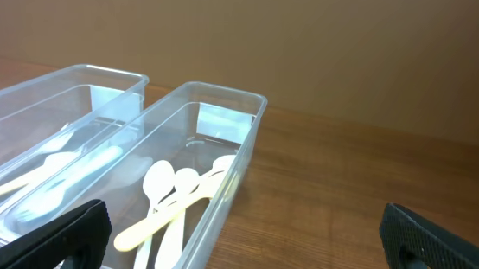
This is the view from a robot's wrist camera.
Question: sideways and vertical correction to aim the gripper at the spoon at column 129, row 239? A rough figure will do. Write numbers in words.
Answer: left by one hundred eleven millimetres, then down by one hundred forty-nine millimetres

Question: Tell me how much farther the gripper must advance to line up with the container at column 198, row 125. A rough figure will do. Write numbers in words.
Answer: three hundred thirty-eight millimetres

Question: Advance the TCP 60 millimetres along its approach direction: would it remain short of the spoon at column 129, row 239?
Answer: yep

